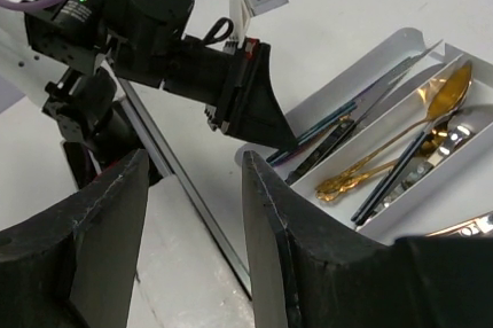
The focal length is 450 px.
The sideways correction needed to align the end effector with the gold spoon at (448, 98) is 24.3 centimeters to the right.
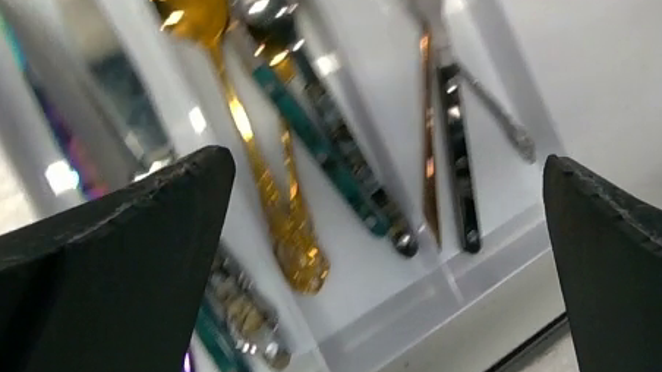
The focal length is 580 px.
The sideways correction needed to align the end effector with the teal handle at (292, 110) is 5.6 centimeters to the left.
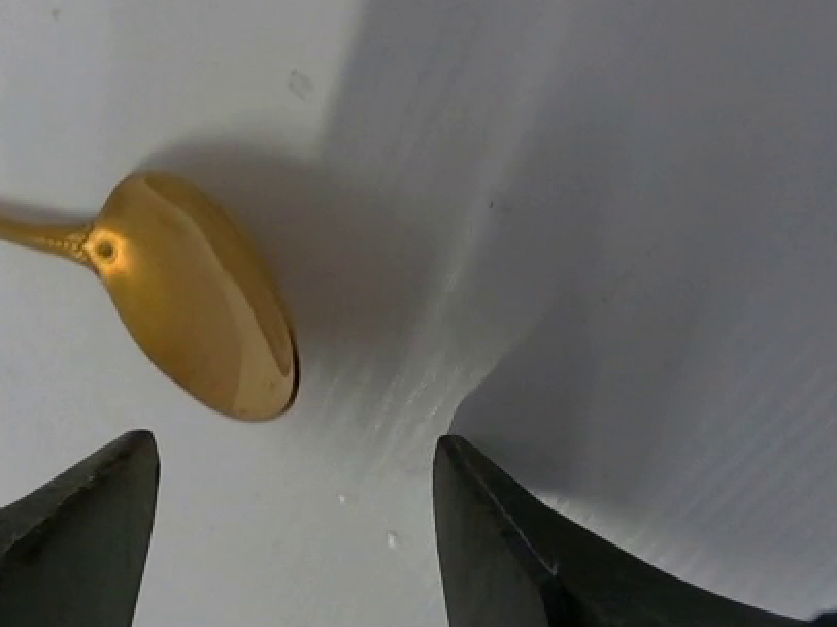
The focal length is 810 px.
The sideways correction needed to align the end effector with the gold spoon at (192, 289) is 1.8 centimeters to the left.
